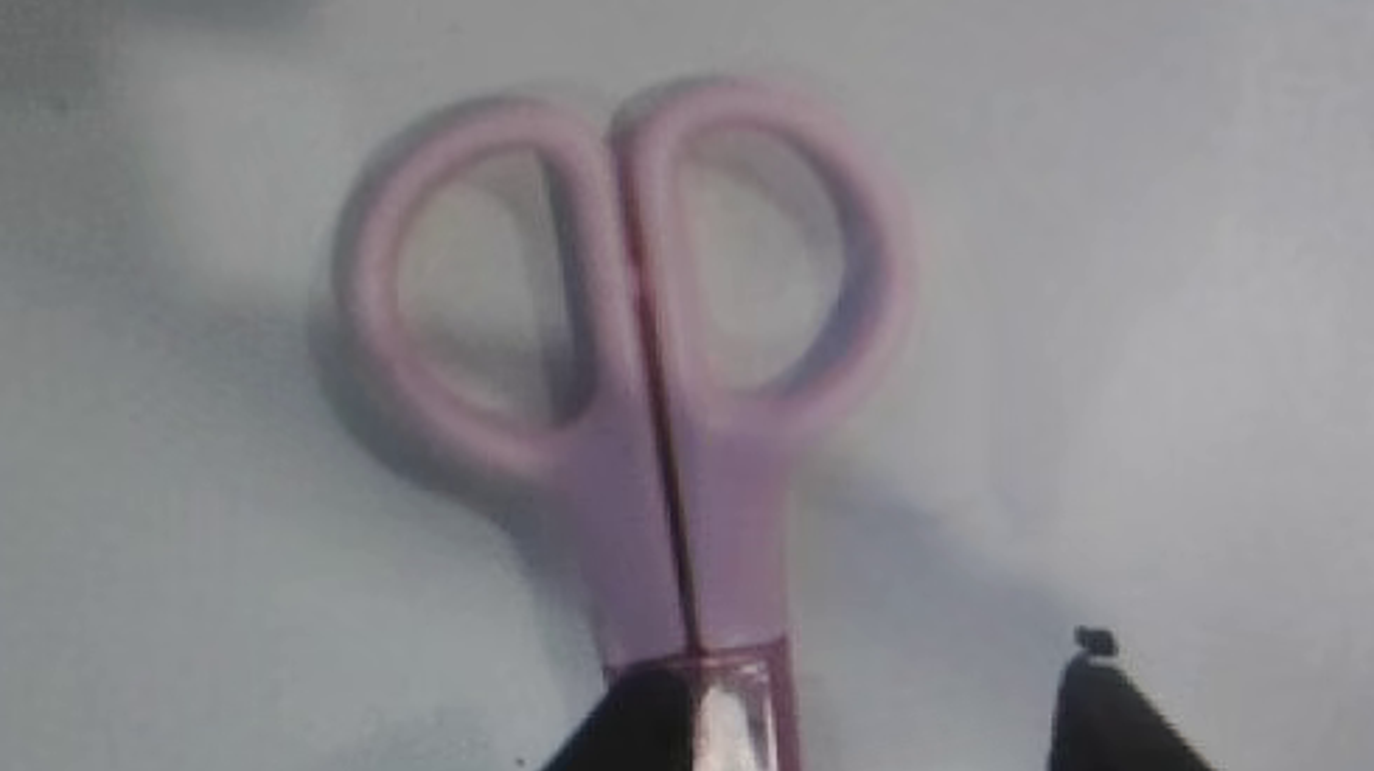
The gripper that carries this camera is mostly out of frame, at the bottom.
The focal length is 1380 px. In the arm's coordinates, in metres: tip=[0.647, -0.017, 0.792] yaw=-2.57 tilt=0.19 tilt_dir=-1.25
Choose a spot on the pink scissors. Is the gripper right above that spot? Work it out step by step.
Pink scissors: at (637, 377)
Where the gripper would land: (860, 662)
Error right in the picture ≈ -0.022 m
Error up in the picture ≈ 0.031 m
Picture right, in the arm's axes = (cos(yaw), sin(yaw)) = (cos(-2.57), sin(-2.57)) = (-0.841, -0.541)
Picture up, in the arm's axes = (-sin(yaw), cos(yaw)) = (0.541, -0.841)
Move = error right × picture right + error up × picture up = -0.022 × (-0.841, -0.541) + 0.031 × (0.541, -0.841) = (0.035, -0.014) m
Target = tip + move = (0.647, -0.017) + (0.035, -0.014) = (0.682, -0.031) m
Distance to move = √(0.035² + (-0.014)²) = 0.038 m
Lined up (within 0.02 m)? 0.038 ≥ 0.02, so no
